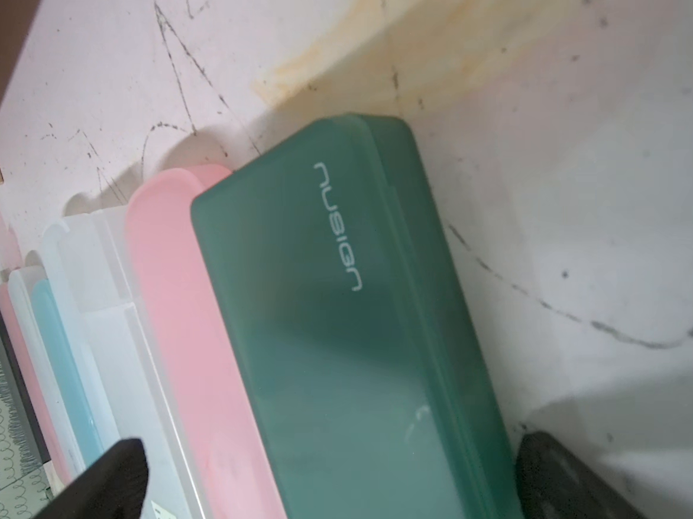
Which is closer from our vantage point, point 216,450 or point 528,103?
point 528,103

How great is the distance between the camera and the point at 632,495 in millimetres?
92

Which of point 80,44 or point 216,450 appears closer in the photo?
point 216,450

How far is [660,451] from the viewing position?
0.086 metres

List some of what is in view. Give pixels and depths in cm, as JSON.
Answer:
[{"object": "dark green case", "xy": [347, 345], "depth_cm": 9.2}]

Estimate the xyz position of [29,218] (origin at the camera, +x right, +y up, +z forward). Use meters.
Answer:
(-0.281, 0.034, 0.334)

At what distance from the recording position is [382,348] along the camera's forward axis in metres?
0.087

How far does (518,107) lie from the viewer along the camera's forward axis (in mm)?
82

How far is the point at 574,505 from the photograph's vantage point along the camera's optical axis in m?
0.077

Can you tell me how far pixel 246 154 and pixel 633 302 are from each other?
116 mm

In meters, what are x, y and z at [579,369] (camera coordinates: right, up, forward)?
(0.050, -0.022, 0.090)

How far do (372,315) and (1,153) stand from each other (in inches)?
16.63

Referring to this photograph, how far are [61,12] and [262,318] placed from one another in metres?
0.210

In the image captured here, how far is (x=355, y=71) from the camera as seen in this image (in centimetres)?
10.3

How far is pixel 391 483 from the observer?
0.312ft

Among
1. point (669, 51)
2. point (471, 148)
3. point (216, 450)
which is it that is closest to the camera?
point (669, 51)

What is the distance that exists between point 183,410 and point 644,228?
0.173m

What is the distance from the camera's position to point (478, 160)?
9.0 cm
